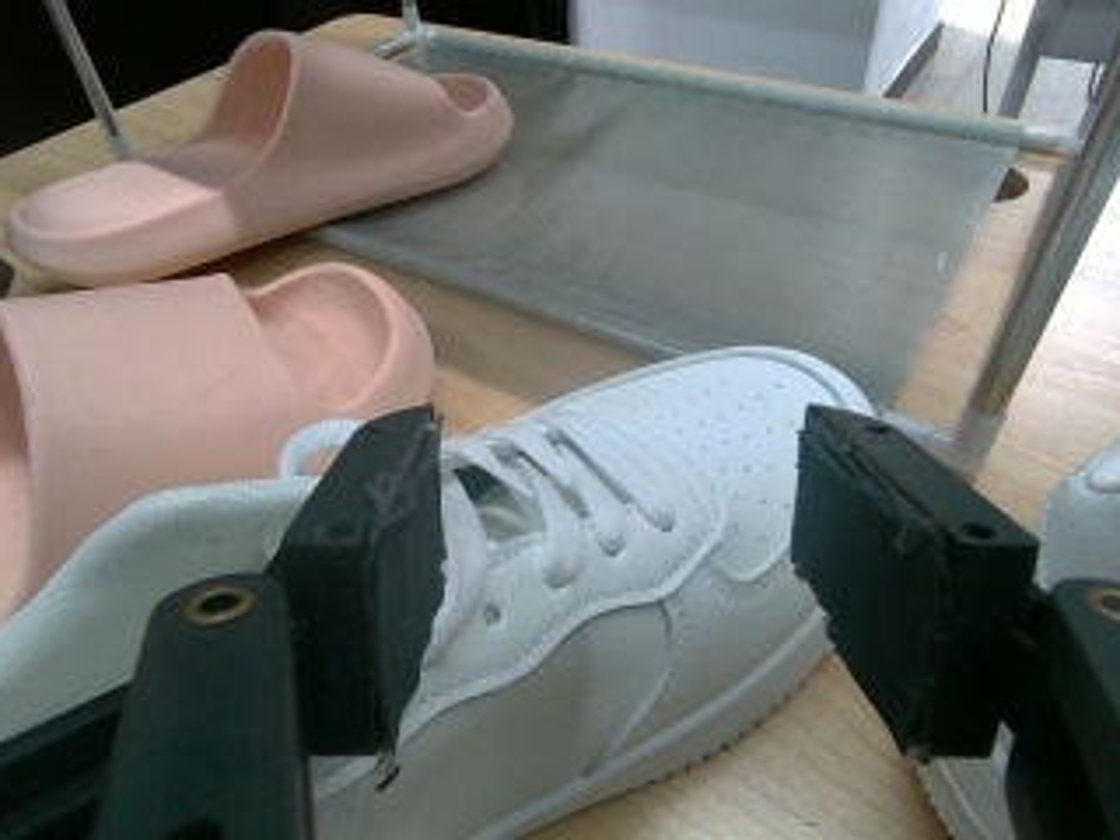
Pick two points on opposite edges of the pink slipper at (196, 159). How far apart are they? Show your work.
Physical span ≈ 23.3 cm
Endpoints: (12, 217), (463, 75)
Span in the image = √((463 − 12)² + (217 − 75)²) = 473 px
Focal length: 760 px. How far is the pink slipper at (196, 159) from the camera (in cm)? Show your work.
Depth = focal length × physical span ÷ span in the image = 760 × 23.3 ÷ 473 = 37.4 cm
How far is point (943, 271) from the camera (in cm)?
33.3
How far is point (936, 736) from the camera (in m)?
0.075
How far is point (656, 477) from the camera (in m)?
0.171
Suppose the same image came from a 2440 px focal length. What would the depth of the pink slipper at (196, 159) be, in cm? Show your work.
Depth = focal length × physical span ÷ span in the image = 2440 × 23.3 ÷ 473 = 120.2 cm
